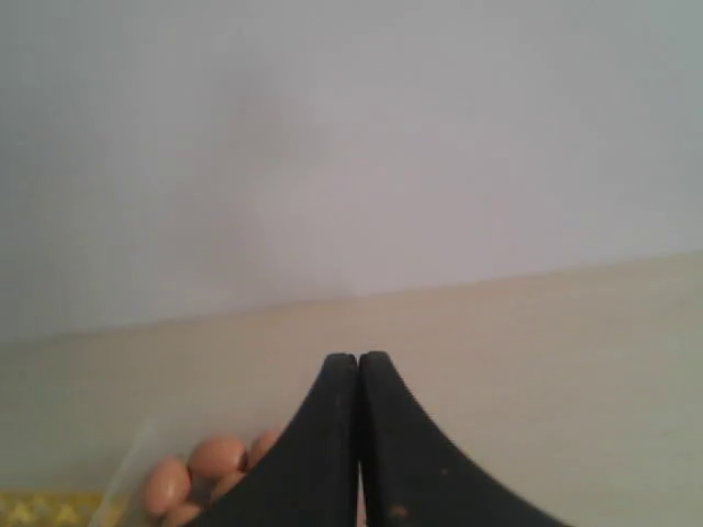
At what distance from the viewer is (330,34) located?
509 millimetres

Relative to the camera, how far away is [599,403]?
48.8 cm

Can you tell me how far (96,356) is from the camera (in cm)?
70.5

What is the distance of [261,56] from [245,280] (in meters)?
0.28

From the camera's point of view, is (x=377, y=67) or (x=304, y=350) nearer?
(x=377, y=67)

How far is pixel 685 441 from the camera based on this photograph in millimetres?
442

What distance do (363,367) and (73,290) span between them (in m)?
0.68

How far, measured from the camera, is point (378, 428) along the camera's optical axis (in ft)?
0.28

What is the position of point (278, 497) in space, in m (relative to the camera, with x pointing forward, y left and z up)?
(0.067, 0.009, -0.031)

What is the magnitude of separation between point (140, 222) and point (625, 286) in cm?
56.1

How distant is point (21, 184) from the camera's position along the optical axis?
0.61m

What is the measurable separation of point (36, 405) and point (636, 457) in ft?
2.07

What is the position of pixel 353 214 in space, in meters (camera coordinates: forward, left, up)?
(0.618, -0.004, 0.032)

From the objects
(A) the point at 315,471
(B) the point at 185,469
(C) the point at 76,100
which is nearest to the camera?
(A) the point at 315,471

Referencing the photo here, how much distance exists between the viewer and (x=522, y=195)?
1.973ft

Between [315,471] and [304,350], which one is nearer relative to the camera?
[315,471]

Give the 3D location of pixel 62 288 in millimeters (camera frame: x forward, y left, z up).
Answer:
(688, 363, -58)

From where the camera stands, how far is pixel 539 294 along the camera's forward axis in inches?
24.90

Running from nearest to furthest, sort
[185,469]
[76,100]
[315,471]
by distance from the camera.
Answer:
[315,471] < [185,469] < [76,100]

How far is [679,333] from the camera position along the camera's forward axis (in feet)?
1.78

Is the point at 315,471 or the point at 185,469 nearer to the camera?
the point at 315,471

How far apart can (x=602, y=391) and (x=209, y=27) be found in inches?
19.43

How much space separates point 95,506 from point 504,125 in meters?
0.52
